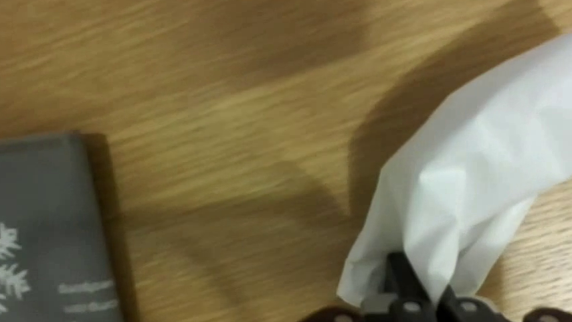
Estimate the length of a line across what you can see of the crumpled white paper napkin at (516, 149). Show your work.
Real span ≈ 3.7 cm
Edges: (460, 88), (551, 187)
Apparent span = √((551 - 460)² + (187 - 88)²) = 134 px
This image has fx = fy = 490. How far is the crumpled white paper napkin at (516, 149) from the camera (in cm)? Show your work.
Depth = focal length × real span / apparent span = 490 × 3.7 / 134 = 13.5 cm
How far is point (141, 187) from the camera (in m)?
0.175
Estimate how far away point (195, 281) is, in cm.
18.0
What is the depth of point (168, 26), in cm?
16.5
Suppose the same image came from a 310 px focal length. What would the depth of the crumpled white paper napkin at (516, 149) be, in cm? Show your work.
Depth = focal length × real span / apparent span = 310 × 3.7 / 134 = 8.6 cm
